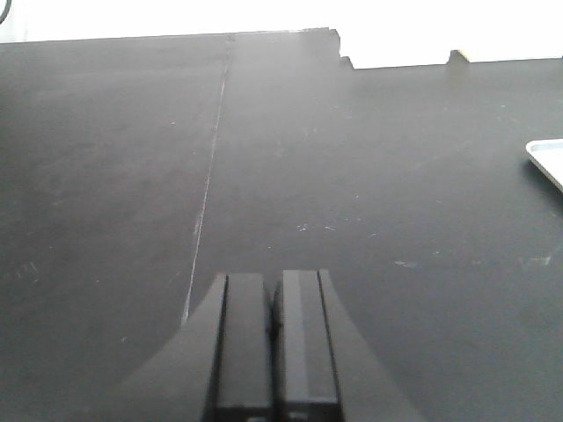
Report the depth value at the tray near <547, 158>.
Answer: Approx. 39 cm
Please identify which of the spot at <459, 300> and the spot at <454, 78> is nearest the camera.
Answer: The spot at <459, 300>
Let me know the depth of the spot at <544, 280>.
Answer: Approx. 29 cm
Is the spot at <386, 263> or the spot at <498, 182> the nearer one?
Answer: The spot at <386, 263>
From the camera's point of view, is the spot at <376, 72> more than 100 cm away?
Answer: No
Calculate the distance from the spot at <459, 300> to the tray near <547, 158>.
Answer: Approx. 20 cm
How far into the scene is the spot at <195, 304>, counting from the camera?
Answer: Approx. 28 cm
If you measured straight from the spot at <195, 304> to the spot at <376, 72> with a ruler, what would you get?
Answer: Approx. 43 cm
